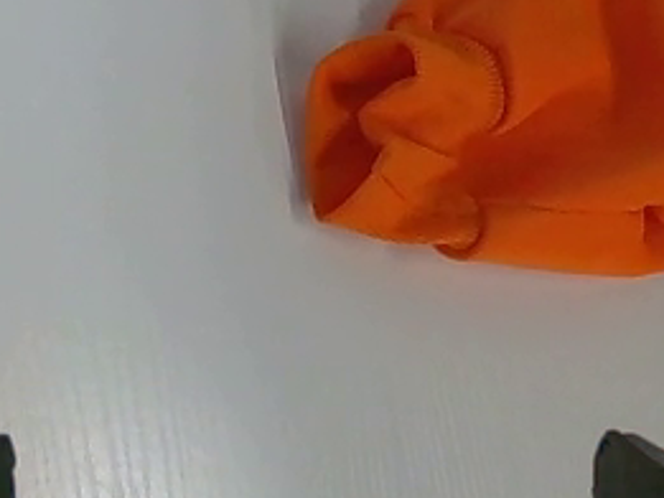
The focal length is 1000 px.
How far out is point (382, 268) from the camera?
372 millimetres

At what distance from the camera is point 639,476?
5.00 inches

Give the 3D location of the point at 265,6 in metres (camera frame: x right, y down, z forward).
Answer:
(-0.024, -0.085, 0.359)

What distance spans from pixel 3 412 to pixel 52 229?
0.056m

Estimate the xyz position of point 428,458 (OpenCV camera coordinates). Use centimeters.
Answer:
(3.6, 7.9, 36.9)

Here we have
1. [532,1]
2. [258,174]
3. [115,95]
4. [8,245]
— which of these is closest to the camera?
[8,245]

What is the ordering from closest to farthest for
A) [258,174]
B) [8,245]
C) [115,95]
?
[8,245]
[115,95]
[258,174]

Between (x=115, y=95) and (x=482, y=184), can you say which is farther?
(x=482, y=184)

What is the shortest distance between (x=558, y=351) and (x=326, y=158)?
141mm

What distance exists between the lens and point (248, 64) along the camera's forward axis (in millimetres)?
350

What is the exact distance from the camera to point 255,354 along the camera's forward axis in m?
0.332

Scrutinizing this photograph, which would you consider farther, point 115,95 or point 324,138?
point 324,138

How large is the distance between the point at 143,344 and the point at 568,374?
19.9cm

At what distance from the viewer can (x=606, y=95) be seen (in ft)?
1.410

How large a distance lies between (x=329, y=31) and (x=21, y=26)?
0.119 m

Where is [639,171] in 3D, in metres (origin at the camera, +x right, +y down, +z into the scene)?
(0.121, -0.030, 0.398)

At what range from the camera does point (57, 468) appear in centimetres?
28.4

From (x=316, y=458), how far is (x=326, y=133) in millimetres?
114

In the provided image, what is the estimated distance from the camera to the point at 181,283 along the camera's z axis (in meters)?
0.319

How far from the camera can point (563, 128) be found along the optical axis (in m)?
0.405

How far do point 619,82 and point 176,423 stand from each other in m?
0.248

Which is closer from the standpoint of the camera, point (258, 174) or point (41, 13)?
point (41, 13)

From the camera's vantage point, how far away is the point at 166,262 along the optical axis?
31.7 cm
